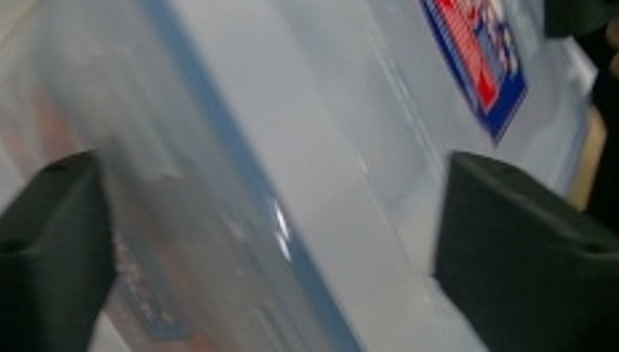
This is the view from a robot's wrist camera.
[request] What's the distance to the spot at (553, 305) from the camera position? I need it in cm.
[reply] The spot at (553, 305) is at a depth of 8.0 cm.
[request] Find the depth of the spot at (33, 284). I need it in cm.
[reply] Looking through the camera, the spot at (33, 284) is about 6.5 cm away.
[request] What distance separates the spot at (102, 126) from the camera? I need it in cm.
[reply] Relative to the camera, the spot at (102, 126) sits at a depth of 9.1 cm.
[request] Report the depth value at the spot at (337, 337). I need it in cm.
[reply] Along the camera's viewing axis, the spot at (337, 337) is 8.9 cm out.
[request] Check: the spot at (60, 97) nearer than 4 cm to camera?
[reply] No.
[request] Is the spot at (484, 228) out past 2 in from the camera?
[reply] Yes.
